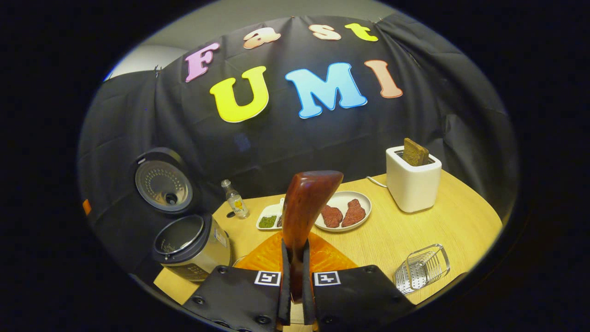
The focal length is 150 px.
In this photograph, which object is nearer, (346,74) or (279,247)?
(279,247)

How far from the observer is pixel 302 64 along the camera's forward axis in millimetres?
591

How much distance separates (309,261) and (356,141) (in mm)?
739

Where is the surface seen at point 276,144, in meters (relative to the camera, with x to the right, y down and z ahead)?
(-0.102, -0.139, 0.736)

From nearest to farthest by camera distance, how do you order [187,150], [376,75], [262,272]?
[262,272]
[376,75]
[187,150]

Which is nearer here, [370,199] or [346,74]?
[370,199]

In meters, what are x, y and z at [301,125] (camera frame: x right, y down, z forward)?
(0.023, -0.241, 0.703)

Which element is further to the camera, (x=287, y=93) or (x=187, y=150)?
(x=187, y=150)

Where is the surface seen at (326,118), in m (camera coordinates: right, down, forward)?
(0.147, -0.281, 0.686)

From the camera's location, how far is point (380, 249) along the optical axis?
0.876 feet

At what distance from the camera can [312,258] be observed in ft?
0.275

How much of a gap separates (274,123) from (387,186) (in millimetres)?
610

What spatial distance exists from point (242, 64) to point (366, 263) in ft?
3.583

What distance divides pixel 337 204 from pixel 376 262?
297mm

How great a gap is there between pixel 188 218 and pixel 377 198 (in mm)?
639

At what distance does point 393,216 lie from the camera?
14.04 inches

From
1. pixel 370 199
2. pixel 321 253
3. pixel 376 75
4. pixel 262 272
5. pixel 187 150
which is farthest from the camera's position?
pixel 187 150

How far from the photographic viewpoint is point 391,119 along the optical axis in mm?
660

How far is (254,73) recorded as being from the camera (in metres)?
0.604

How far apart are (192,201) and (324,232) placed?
1.365 ft

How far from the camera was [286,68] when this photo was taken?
0.600m

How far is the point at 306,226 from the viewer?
0.087 metres

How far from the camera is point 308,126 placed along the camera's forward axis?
2.307 ft
